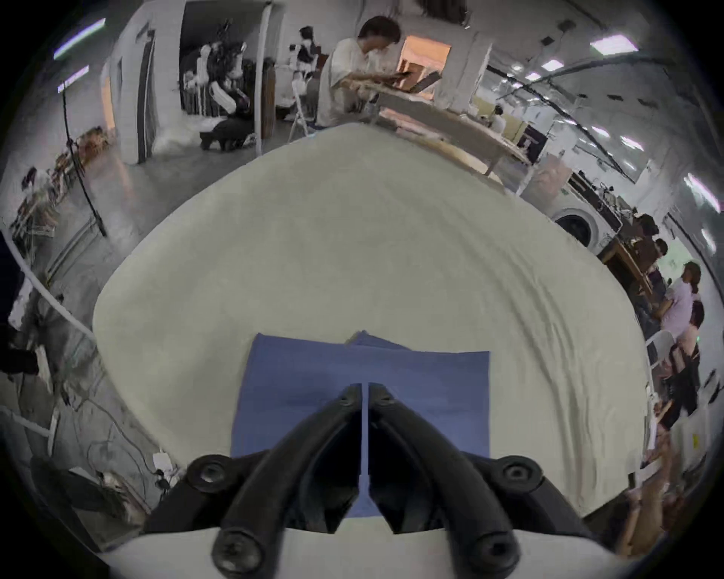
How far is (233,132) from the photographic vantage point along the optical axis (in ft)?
4.744

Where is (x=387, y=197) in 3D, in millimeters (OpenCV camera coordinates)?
(49, -184, 398)

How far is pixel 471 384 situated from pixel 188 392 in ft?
1.031

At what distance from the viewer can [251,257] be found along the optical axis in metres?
0.259

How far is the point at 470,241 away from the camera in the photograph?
0.376 meters

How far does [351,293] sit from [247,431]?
0.189 m

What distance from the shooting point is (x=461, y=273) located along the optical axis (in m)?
0.319

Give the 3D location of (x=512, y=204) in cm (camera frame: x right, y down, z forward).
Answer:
(55.2, -31.8, 62.7)

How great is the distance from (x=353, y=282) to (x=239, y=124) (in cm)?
229.4

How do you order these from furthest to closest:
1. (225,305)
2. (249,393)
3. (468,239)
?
(468,239) > (225,305) > (249,393)

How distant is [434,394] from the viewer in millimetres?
199

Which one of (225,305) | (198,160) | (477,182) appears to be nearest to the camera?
(225,305)

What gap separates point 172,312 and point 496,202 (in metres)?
0.816

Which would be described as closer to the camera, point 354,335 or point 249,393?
point 249,393

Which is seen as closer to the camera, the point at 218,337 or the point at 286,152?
the point at 218,337

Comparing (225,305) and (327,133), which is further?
(327,133)

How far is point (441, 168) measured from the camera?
2.018 ft

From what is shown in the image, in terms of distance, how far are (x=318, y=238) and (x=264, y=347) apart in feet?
0.555

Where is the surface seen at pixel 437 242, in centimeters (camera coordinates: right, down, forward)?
(12.8, -8.1, 34.8)

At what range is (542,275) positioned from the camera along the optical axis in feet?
1.285

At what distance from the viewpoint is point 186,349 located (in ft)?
0.585

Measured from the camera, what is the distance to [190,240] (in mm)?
254

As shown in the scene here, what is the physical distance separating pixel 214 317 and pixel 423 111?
1126mm
